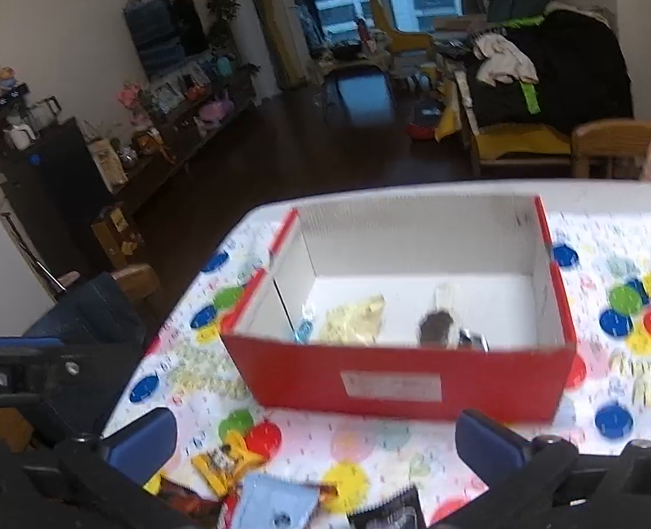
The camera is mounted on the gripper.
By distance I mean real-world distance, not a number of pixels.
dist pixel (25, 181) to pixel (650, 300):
251 cm
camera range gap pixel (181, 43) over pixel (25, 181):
168 cm
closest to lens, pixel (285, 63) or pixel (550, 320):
pixel (550, 320)
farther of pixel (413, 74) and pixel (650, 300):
pixel (413, 74)
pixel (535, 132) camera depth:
185 cm
